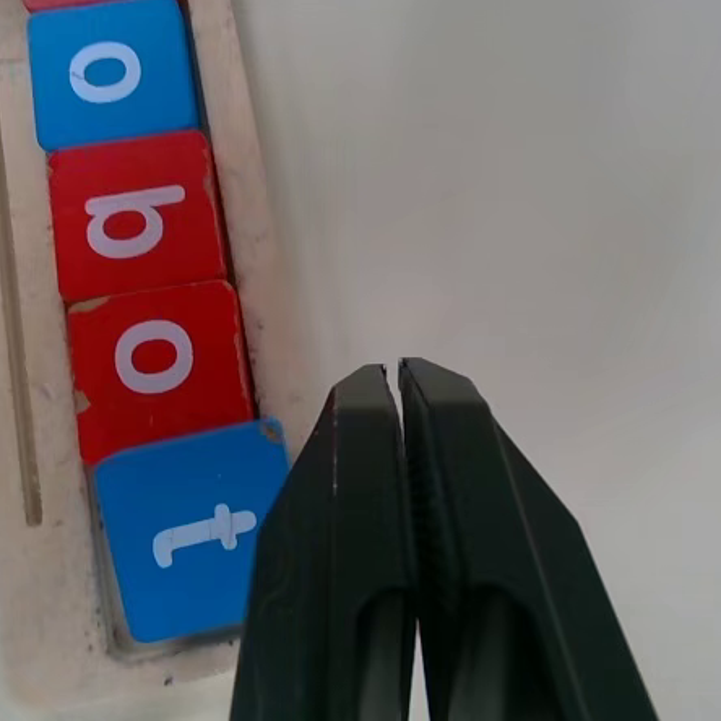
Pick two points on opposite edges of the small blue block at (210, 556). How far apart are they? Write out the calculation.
Actual size ≈ 3.0 cm
Edges: (183, 438), (227, 627)
Size in pixels = √((227 − 183)² + (627 − 438)²) = 194 px
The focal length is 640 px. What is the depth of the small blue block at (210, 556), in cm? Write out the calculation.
Depth = focal length × actual size ÷ size in pixels = 640 × 3.0 ÷ 194 = 9.9 cm
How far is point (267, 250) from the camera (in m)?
0.120
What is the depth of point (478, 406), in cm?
7.7
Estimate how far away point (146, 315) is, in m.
0.112
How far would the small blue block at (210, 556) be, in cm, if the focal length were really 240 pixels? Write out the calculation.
Depth = focal length × actual size ÷ size in pixels = 240 × 3.0 ÷ 194 = 3.7 cm
